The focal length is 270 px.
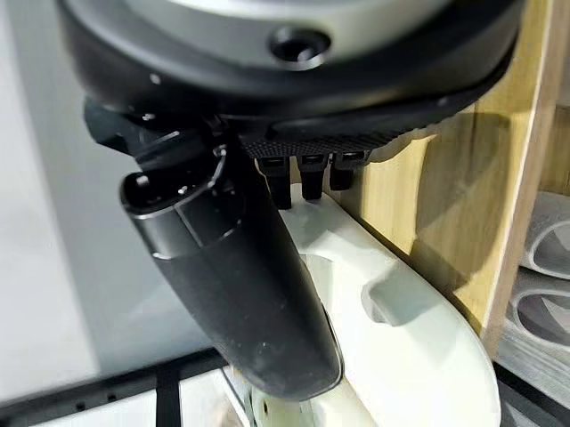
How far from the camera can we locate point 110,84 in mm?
47

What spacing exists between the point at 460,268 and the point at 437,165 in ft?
0.162

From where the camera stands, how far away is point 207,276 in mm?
61

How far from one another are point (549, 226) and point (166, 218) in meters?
0.419

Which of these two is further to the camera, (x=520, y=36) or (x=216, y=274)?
(x=520, y=36)

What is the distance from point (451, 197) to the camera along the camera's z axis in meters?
0.125

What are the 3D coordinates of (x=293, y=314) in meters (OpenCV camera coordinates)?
(0.002, 0.026, 0.074)

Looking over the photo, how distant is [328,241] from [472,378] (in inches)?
3.26

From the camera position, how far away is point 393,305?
0.129 meters

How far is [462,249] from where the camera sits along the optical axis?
124mm

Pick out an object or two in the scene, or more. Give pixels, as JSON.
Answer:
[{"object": "white slipper", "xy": [401, 357]}]

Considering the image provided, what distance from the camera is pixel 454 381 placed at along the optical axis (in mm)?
116

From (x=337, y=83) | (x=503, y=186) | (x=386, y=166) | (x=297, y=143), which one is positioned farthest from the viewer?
(x=386, y=166)

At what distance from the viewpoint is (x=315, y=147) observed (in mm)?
72

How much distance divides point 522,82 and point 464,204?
4.9 centimetres

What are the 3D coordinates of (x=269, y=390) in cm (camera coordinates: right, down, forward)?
(-0.5, 5.5, 8.7)

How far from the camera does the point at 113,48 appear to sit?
0.041 metres

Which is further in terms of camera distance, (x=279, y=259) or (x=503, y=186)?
(x=503, y=186)
